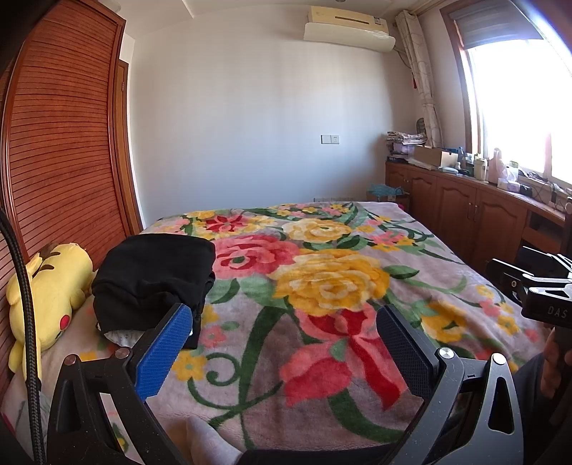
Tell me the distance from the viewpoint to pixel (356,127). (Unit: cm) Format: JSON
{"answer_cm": 170.2}

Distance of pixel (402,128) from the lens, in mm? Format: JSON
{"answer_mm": 1725}

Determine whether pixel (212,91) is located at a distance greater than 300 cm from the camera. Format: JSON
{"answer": false}

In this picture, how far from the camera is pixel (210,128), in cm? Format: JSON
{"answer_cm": 160.9}

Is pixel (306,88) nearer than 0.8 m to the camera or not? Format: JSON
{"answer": false}

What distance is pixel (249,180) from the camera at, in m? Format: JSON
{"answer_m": 1.802}

